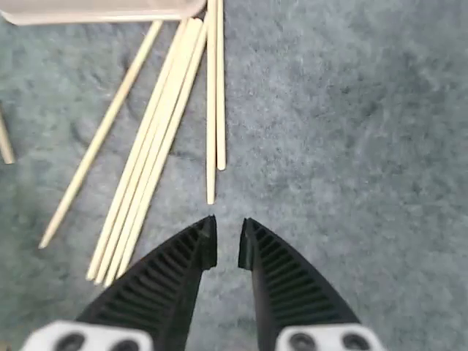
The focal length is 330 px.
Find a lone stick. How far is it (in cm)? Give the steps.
Location: (102, 138)
Edge pixels: (43, 247), (158, 22)
Size in the image = √((158 − 43)² + (247 − 22)²) = 253 px
True size ≈ 18.3 cm
Distance = focal length × true size / size in the image = 330 × 18.3 / 253 = 23.9 cm
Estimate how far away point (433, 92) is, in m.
0.213
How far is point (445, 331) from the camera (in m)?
0.225
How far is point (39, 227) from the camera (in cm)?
24.5
